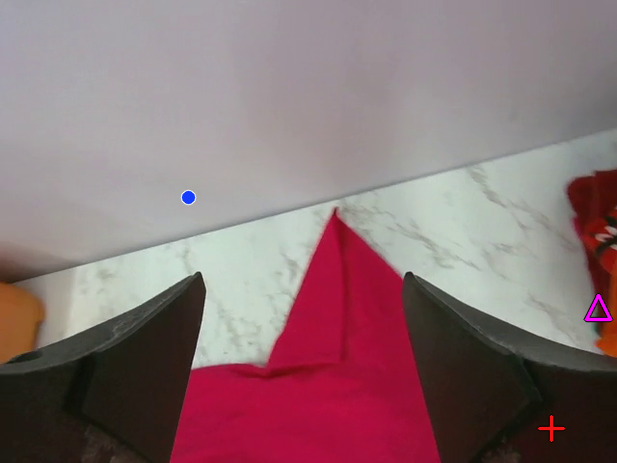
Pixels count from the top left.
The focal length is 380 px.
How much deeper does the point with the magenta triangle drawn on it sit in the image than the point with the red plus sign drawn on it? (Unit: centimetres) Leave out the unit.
31
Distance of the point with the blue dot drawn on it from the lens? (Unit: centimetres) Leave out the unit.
48
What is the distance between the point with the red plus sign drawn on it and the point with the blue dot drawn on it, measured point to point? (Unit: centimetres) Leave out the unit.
47
